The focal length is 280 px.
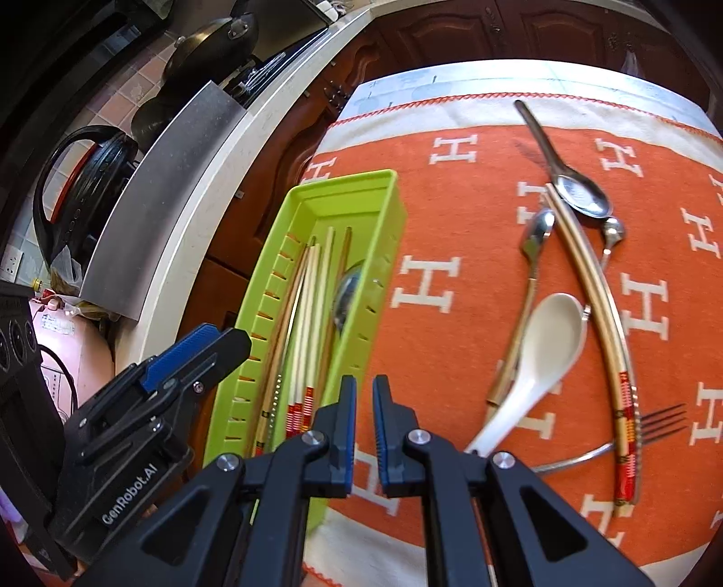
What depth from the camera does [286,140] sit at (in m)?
0.360

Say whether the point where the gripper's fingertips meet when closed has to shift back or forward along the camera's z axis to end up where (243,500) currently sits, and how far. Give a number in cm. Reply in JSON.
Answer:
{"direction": "back", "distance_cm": 6.8}

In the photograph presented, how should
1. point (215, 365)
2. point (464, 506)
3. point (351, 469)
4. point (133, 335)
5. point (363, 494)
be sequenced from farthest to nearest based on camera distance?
point (133, 335)
point (363, 494)
point (215, 365)
point (351, 469)
point (464, 506)

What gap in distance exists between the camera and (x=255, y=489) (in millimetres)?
63

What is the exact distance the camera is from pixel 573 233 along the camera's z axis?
14.7 cm

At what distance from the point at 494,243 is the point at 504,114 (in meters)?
0.175

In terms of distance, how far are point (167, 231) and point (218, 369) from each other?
0.271 m

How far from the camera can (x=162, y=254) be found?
0.895 feet

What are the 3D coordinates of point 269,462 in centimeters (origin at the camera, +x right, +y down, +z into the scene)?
(-2.8, 4.6, 7.2)

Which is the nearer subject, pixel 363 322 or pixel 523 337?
pixel 523 337

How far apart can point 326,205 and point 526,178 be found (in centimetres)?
19.0

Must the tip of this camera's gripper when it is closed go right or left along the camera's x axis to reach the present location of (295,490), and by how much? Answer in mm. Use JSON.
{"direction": "left", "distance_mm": 18}

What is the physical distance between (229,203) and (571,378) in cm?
39.2

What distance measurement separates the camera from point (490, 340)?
0.168 m

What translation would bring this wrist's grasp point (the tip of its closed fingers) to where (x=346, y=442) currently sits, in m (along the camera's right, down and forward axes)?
(-0.006, 0.004, -0.050)

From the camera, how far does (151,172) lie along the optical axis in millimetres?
234

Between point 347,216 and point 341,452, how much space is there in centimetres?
23.0

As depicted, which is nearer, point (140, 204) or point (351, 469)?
point (351, 469)

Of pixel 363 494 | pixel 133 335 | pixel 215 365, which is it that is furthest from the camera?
pixel 133 335

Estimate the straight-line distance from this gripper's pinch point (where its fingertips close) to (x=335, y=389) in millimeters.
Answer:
39

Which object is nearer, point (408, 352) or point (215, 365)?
point (215, 365)

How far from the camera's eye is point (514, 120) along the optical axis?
0.671 ft

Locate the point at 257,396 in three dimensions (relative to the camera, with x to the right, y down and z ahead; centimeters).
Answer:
(-9.9, 8.0, 24.1)

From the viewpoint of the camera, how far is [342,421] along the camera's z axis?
8.9 centimetres

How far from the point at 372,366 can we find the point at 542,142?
0.236 metres

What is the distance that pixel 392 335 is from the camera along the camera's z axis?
7.98 inches

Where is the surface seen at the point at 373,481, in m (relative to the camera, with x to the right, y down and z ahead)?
(0.009, 0.122, 0.171)
